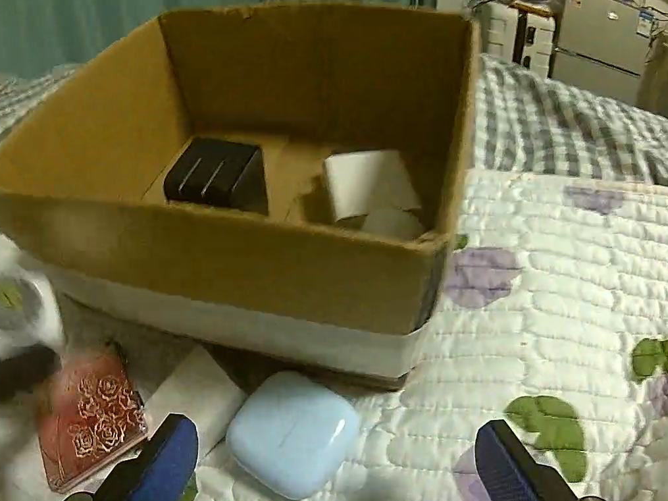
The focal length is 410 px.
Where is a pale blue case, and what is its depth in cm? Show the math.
Location: (295, 441)
Edge pixels: (247, 398), (339, 468)
Size in pixels = √((339 - 247)² + (468 - 398)²) = 116 px
True size ≈ 4.8 cm
Depth = focal length × true size / size in pixels = 410 × 4.8 / 116 = 17.0 cm
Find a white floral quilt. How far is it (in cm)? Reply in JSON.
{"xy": [634, 395], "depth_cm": 16.0}
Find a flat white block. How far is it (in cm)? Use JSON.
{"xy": [201, 402], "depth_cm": 17.4}
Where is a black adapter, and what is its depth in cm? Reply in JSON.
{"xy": [220, 177], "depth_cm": 17.3}
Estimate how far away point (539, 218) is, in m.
0.227
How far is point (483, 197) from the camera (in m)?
0.246
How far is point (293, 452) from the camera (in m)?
0.153
